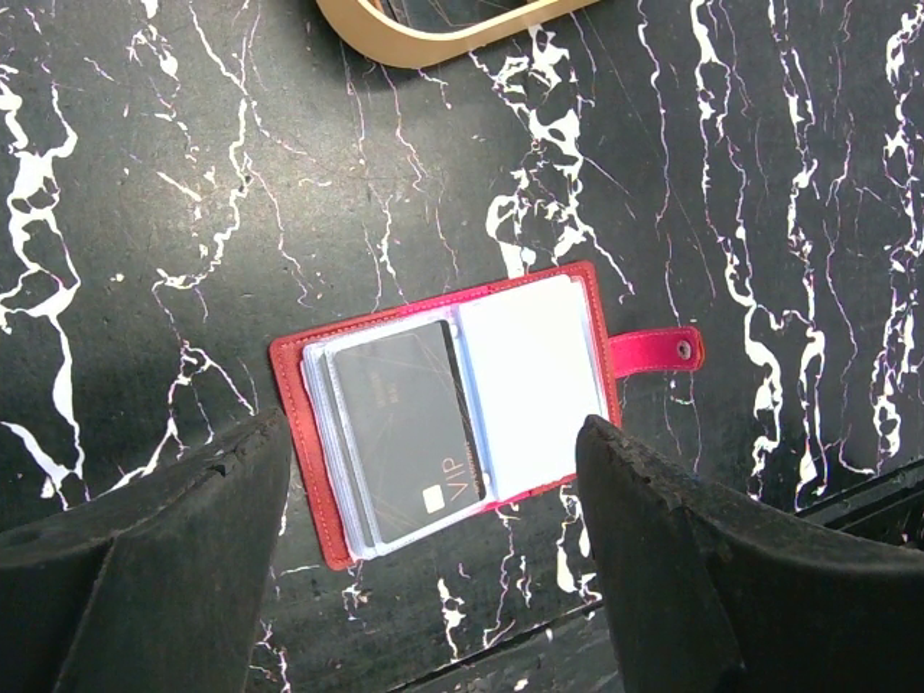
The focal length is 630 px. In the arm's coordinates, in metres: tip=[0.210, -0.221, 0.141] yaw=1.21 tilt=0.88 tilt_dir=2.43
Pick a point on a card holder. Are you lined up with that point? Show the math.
Card holder: at (445, 389)
Going straight down, the gripper lands at: (329, 380)
Offset right in the picture ≈ 0.052 m
Offset up in the picture ≈ -0.006 m
Picture right, in the arm's axes = (cos(yaw), sin(yaw)) = (cos(1.21), sin(1.21)) = (0.353, 0.936)
Picture up, in the arm's axes = (-sin(yaw), cos(yaw)) = (-0.936, 0.353)
Move = offset right × picture right + offset up × picture up = 0.052 × (0.353, 0.936) + (-0.006) × (-0.936, 0.353) = (0.024, 0.047) m
Target = tip + move = (0.210, -0.221) + (0.024, 0.047) = (0.234, -0.174) m
Distance to move = √(0.024² + 0.047²) = 0.053 m
Lined up (within 0.02 m)? 0.053 ≥ 0.02, so no
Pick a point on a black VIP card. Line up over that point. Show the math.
Black VIP card: at (394, 374)
Going straight down, the gripper lands at: (329, 380)
Offset right in the picture ≈ 0.028 m
Offset up in the picture ≈ 0.001 m
Picture right, in the arm's axes = (cos(yaw), sin(yaw)) = (cos(1.21), sin(1.21)) = (0.353, 0.936)
Picture up, in the arm's axes = (-sin(yaw), cos(yaw)) = (-0.936, 0.353)
Move = offset right × picture right + offset up × picture up = 0.028 × (0.353, 0.936) + 0.001 × (-0.936, 0.353) = (0.009, 0.027) m
Target = tip + move = (0.210, -0.221) + (0.009, 0.027) = (0.219, -0.194) m
Distance to move = √(0.009² + 0.027²) = 0.028 m
Already lined up (within 0.02 m)? 0.028 ≥ 0.02, so no
